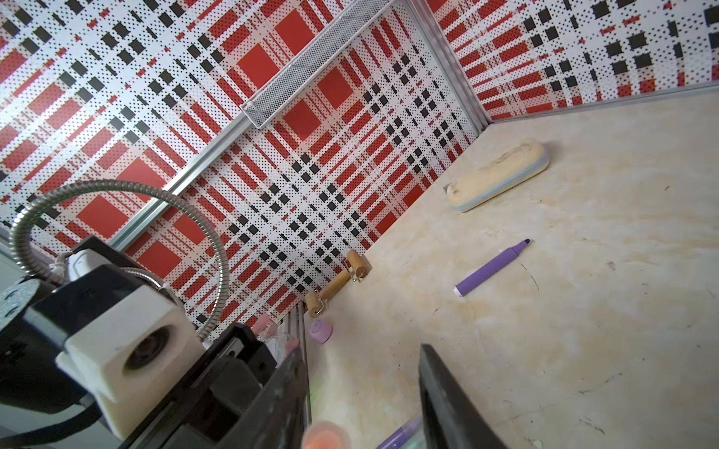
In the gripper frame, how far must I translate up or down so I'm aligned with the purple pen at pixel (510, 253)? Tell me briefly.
It's 0.11 m down.

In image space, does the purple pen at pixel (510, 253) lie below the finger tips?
No.

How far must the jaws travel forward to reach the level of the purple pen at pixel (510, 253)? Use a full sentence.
Along where the gripper points, the separation between its tips and the purple pen at pixel (510, 253) is 0.24 m.

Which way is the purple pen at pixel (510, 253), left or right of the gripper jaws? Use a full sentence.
Compared with the jaws, the purple pen at pixel (510, 253) is off to the right.

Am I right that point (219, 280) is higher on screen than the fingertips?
Yes.

